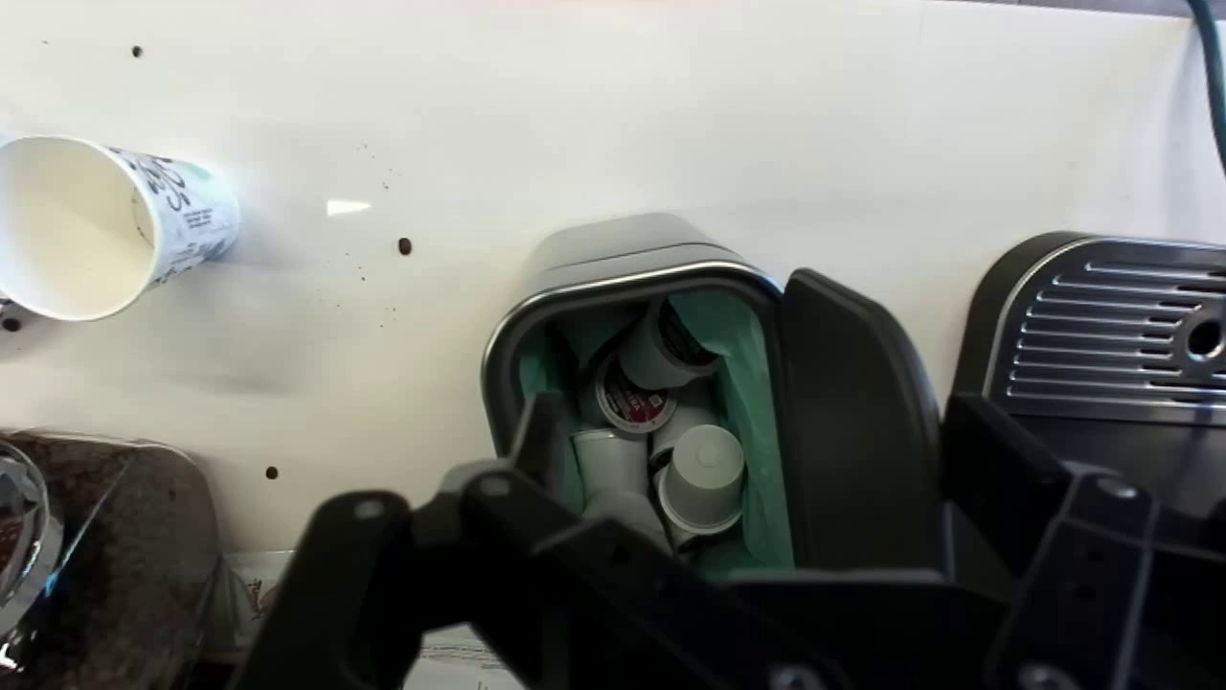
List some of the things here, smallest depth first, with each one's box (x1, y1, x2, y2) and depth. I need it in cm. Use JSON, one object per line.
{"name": "black trash bin", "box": [482, 214, 947, 570], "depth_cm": 23.1}
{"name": "paper cup", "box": [619, 299, 718, 390], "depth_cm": 34.9}
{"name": "white coffee pod", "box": [656, 426, 744, 535], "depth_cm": 36.2}
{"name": "coffee bean container", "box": [0, 432, 219, 690], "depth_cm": 38.5}
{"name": "paper cup", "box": [579, 354, 676, 434], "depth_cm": 38.6}
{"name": "paper cup", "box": [0, 136, 239, 321], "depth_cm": 39.1}
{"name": "white coffee pod", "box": [572, 428, 648, 499], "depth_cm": 40.6}
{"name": "paper cup", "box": [649, 380, 717, 469], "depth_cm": 41.3}
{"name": "black coffee machine", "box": [954, 232, 1226, 596], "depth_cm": 45.2}
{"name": "paper cup", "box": [223, 550, 294, 648], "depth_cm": 49.9}

